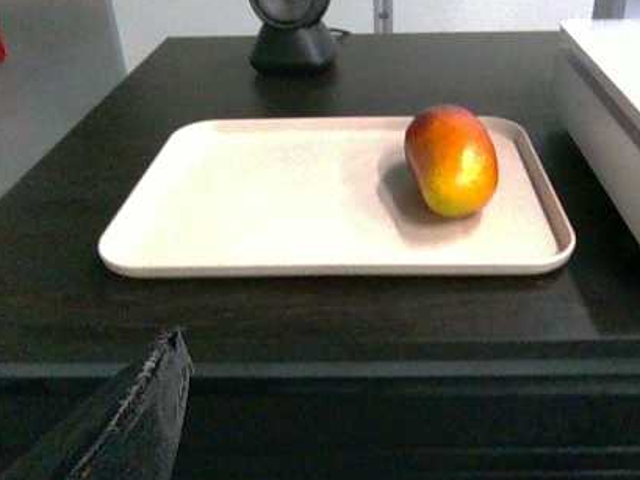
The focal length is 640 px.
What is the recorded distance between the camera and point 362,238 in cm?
42.7

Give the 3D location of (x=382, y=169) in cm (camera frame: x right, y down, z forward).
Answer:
(5.1, -5.7, 50.2)

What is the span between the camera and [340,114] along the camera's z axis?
61.2cm

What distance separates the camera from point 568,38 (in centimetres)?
50.2

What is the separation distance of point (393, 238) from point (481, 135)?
9.6 cm

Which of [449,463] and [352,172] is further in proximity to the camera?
[352,172]

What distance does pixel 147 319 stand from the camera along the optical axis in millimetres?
380

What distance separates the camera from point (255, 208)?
46.9 centimetres

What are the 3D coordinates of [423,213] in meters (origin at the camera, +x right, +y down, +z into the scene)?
(0.074, -0.019, 0.446)

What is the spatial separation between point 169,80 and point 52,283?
0.374m

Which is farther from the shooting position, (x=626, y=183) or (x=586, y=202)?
(x=586, y=202)

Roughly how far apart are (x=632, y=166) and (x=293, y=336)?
23.0 centimetres

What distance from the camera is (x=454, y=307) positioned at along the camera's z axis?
1.202 ft

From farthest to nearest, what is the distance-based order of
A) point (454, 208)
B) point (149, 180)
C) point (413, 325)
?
1. point (149, 180)
2. point (454, 208)
3. point (413, 325)

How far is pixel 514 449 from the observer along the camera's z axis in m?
0.370

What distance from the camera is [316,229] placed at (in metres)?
0.440

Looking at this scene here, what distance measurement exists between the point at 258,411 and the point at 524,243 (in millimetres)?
198

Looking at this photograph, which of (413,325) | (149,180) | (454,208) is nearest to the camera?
(413,325)

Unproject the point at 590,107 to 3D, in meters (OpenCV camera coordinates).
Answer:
(0.200, -0.099, 0.445)

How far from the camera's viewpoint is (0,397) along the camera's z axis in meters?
0.395

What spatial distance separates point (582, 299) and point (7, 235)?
0.391 meters

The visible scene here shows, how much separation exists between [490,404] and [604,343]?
72 mm
